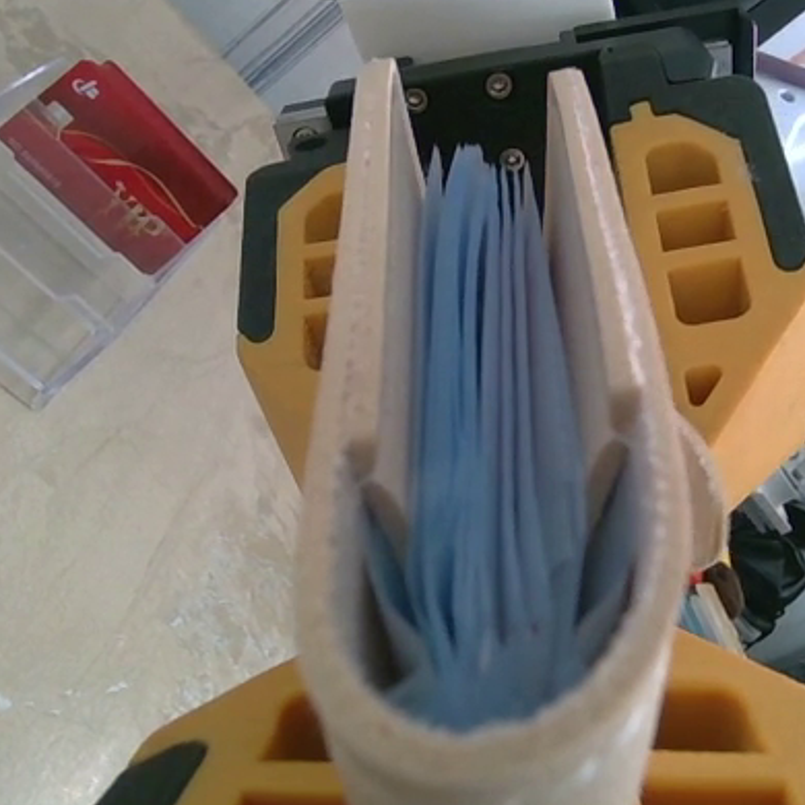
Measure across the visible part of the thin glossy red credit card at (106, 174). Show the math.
Actual span ≈ 6.2 cm
Edges: (70, 209), (166, 118)
Apparent span = √((166 - 70)² + (209 - 118)²) = 132 px
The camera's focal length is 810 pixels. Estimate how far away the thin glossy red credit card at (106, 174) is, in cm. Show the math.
Depth = focal length × actual span / apparent span = 810 × 6.2 / 132 = 38.0 cm
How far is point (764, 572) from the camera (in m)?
2.237
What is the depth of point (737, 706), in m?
0.067
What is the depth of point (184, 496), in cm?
38.6
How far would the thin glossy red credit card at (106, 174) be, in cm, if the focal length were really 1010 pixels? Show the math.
Depth = focal length × actual span / apparent span = 1010 × 6.2 / 132 = 47.4 cm
